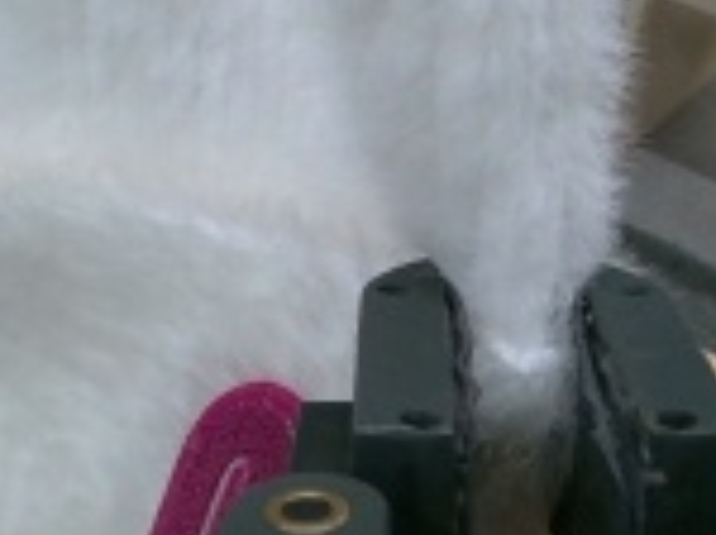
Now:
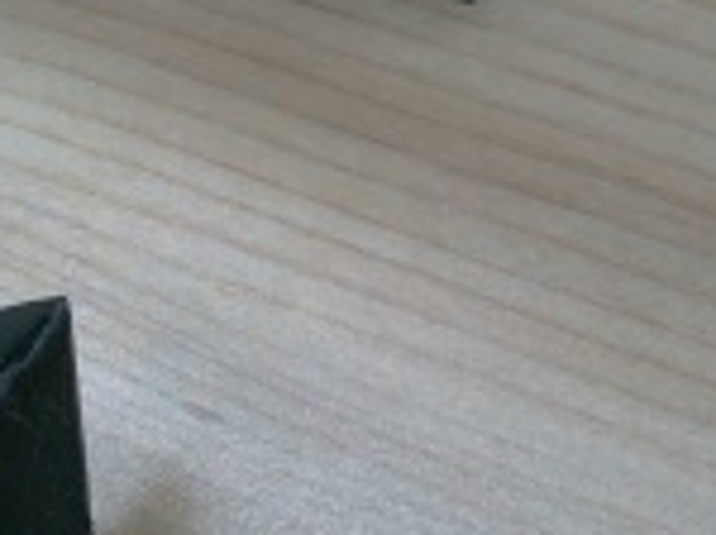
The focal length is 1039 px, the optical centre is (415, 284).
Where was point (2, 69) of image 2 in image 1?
out of view
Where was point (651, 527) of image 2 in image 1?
out of view
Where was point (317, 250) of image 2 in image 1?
out of view
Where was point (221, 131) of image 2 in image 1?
out of view
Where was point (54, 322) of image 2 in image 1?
on the gripper
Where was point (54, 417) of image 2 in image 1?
on the gripper
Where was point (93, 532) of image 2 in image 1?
out of view
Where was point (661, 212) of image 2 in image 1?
out of view
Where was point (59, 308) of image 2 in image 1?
on the gripper
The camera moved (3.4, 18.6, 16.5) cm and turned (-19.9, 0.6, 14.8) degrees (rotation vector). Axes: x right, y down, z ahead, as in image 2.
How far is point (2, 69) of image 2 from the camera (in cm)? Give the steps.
In image 1: out of view, so can't triangulate
Depth by eye ≈ 13.6 cm
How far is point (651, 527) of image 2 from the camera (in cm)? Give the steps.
In image 1: out of view, so can't triangulate
Depth by eye ≈ 10.3 cm
